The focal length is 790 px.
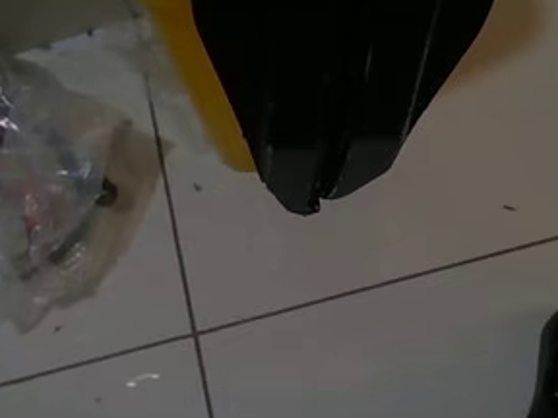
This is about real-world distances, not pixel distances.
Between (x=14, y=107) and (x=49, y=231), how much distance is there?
12.2 centimetres

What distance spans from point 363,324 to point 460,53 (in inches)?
22.99

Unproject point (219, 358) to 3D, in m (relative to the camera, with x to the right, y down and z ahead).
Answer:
(-0.050, 0.127, 0.654)

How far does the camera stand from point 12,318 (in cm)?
67.4

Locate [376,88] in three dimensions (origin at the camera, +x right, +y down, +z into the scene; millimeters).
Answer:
(9, -12, 78)

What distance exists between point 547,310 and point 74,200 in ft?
1.329

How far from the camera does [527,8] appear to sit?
73.7 cm

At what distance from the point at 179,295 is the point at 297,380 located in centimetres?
12.9

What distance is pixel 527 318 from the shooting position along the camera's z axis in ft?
2.082

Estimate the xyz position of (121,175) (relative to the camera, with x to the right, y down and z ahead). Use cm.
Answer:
(-14.4, -3.0, 71.7)

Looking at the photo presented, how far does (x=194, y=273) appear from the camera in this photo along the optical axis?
692mm

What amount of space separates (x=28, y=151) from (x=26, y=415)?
0.757 ft

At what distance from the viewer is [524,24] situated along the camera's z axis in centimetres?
73.3

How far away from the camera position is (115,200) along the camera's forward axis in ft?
2.324

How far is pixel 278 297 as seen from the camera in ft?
2.191

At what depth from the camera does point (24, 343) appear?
2.220 feet

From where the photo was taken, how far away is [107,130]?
709mm

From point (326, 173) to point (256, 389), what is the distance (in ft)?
1.884
